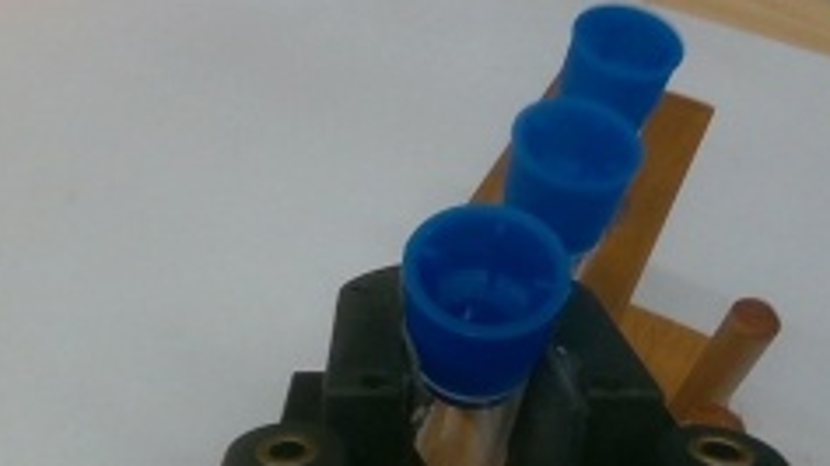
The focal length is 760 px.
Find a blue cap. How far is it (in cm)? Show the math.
Location: (485, 268)
Opposite edges: (486, 208), (486, 401)
Apparent size = 401 - 208 = 193 px
Physical size ≈ 2.1 cm
Depth = focal length × physical size / apparent size = 760 × 2.1 / 193 = 8.3 cm
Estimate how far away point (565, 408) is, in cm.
7.7
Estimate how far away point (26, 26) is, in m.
0.33
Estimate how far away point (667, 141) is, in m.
0.16
